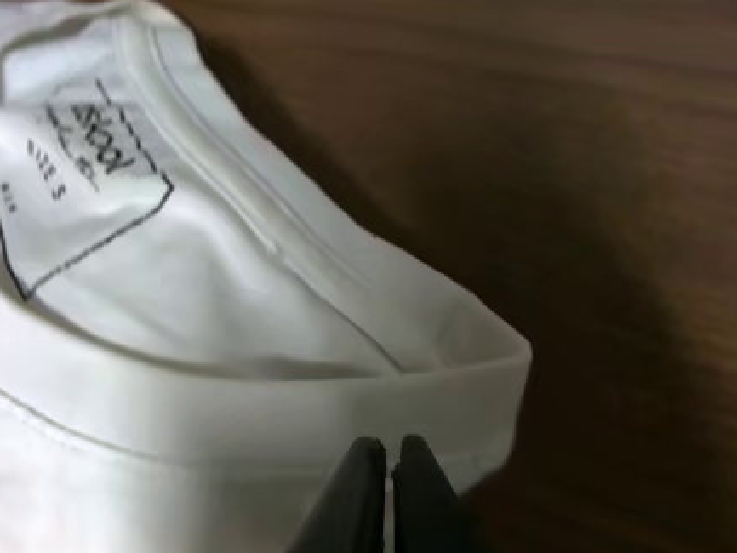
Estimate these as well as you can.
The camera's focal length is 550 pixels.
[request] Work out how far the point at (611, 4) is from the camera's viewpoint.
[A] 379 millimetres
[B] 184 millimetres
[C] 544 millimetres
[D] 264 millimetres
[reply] B
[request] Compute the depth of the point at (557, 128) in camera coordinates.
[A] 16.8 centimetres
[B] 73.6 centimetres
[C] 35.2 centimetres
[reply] A
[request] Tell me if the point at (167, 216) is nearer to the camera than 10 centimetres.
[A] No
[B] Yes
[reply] A
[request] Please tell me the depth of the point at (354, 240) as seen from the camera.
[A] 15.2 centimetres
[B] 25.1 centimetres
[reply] A
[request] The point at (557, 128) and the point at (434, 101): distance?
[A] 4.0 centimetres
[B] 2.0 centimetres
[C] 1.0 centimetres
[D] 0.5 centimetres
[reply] A
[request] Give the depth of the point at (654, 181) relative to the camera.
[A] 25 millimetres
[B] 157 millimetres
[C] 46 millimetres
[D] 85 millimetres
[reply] B
